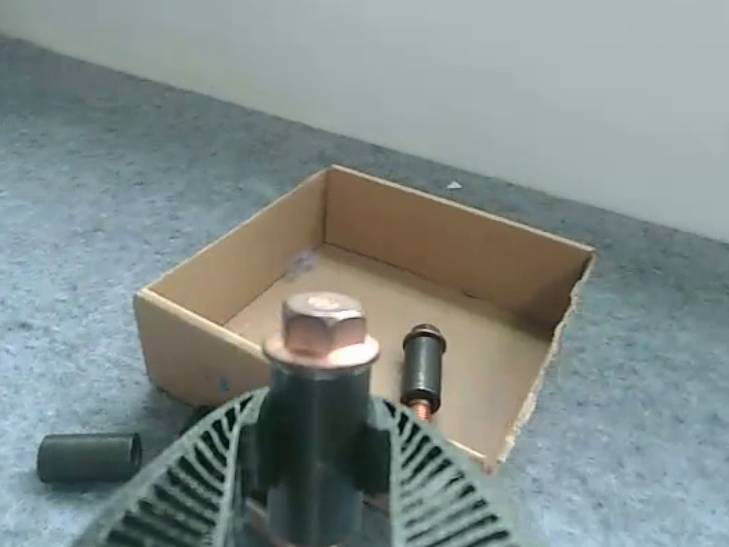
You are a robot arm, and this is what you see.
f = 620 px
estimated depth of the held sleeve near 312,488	11.1 cm
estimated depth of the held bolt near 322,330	10.3 cm
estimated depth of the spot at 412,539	8.4 cm
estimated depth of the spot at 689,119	39.2 cm
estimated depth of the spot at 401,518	8.8 cm
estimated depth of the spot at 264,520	22.3 cm
